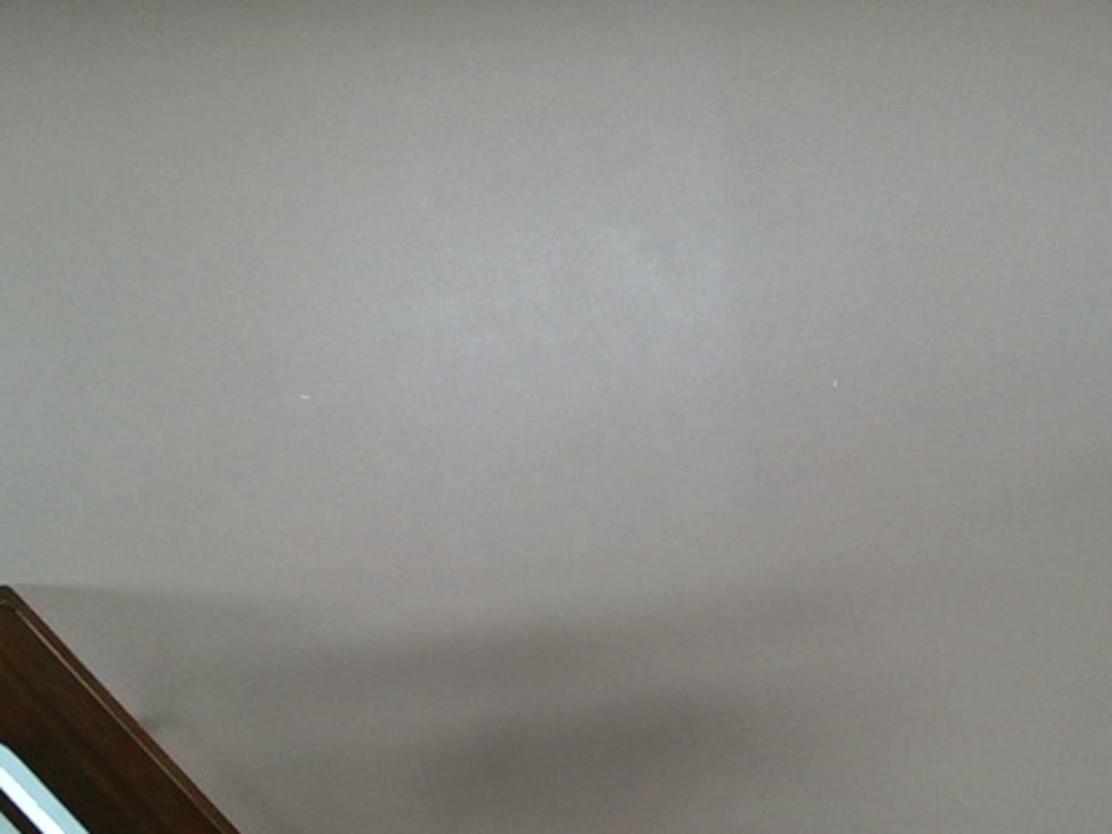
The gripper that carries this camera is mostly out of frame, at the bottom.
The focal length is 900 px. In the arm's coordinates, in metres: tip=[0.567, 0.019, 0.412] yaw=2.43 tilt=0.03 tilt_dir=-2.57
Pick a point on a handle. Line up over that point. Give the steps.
Handle: at (31, 807)
Going straight down, the gripper lands at: (555, 529)
Error right in the picture ≈ -0.252 m
Error up in the picture ≈ -0.110 m
Picture right, in the arm's axes = (cos(yaw), sin(yaw)) = (cos(2.43), sin(2.43)) = (-0.757, 0.653)
Picture up, in the arm's axes = (-sin(yaw), cos(yaw)) = (-0.653, -0.757)
Move = error right × picture right + error up × picture up = -0.252 × (-0.757, 0.653) + (-0.110) × (-0.653, -0.757) = (0.263, -0.081) m
New position = tip + move = (0.567, 0.019) + (0.263, -0.081) = (0.830, -0.062) m
Length of the move = √(0.263² + (-0.081)²) = 0.275 m
Lined up to begin with (within 0.02 m)? 0.275 ≥ 0.02, so no
